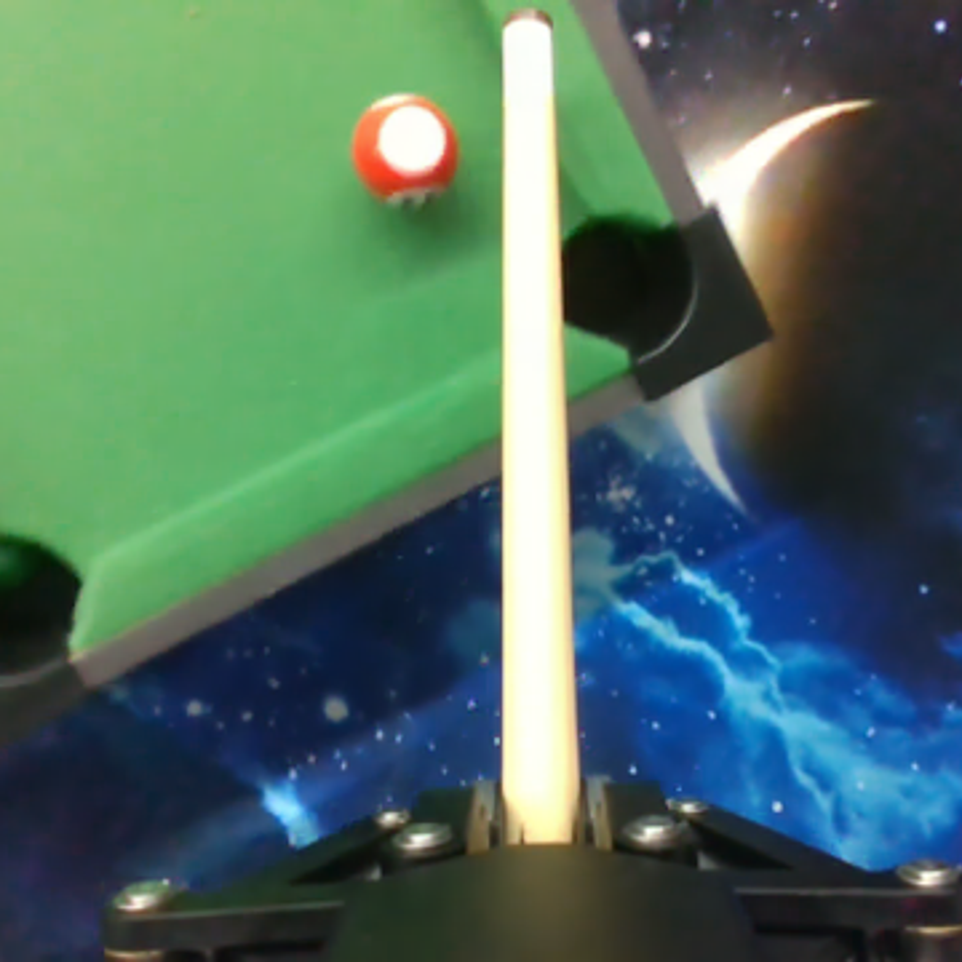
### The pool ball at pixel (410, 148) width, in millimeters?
24 millimeters.

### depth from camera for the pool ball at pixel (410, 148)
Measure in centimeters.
27.3 centimeters.

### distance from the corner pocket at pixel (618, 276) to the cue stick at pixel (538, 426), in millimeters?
149 millimeters.

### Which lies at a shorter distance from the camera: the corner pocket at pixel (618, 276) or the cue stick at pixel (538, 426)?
The cue stick.

